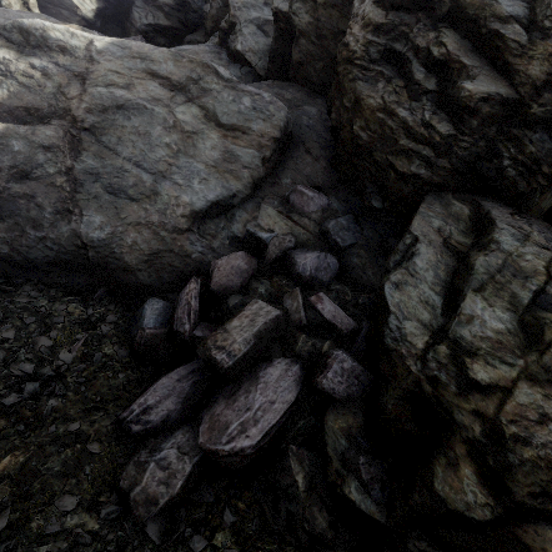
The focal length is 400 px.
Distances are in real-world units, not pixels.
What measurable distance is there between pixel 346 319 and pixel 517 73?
3.43 metres

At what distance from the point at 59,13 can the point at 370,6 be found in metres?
11.1

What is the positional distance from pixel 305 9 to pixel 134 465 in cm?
810

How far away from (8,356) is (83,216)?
81.1 inches

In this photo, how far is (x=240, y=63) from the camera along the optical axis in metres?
9.98

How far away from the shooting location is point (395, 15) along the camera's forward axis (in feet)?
17.5

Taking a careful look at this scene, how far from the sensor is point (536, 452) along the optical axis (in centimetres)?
275

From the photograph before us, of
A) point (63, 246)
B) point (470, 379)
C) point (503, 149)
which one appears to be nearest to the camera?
point (470, 379)

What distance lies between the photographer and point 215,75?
646cm

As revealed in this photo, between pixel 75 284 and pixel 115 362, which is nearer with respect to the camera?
pixel 115 362

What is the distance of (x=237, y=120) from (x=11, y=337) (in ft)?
14.6

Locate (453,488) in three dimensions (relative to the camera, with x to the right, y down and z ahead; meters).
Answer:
(1.40, 1.67, 3.00)

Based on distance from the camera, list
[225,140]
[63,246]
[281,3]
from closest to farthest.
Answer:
[63,246] → [225,140] → [281,3]

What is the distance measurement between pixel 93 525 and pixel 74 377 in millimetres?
1720

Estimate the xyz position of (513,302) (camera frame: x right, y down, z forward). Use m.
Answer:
(2.13, 0.24, 3.44)

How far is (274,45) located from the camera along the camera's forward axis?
861cm

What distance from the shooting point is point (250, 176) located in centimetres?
649

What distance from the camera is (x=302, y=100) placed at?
800 cm

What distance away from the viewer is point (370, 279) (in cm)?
562

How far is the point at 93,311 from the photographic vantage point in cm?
567

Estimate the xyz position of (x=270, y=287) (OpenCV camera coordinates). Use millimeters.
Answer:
(-61, 163, 5456)

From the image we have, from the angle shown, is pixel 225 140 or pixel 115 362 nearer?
pixel 115 362

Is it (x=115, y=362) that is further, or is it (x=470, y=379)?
(x=115, y=362)
